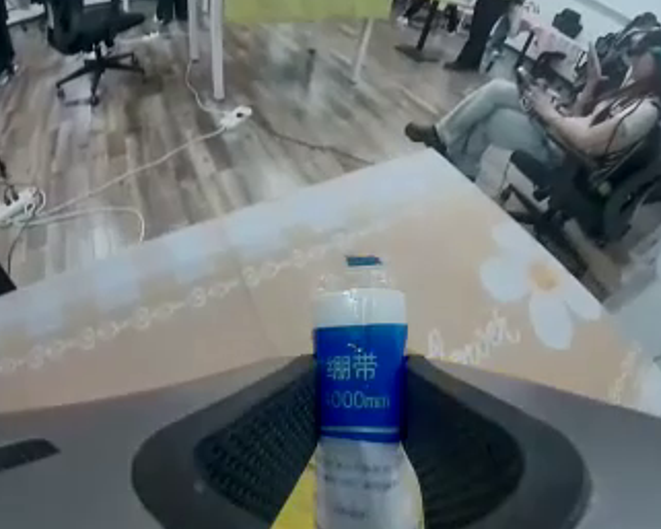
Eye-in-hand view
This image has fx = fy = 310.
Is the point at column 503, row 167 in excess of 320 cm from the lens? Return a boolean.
False
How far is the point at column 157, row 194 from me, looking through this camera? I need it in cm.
The point at column 157, row 194 sits about 126.8 cm away.
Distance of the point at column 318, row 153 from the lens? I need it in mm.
1628 mm from the camera.
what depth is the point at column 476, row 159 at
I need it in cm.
About 154.9 cm from the camera.
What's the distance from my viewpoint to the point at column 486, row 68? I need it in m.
Somewhere near 3.205 m.
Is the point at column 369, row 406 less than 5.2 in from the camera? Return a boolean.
True
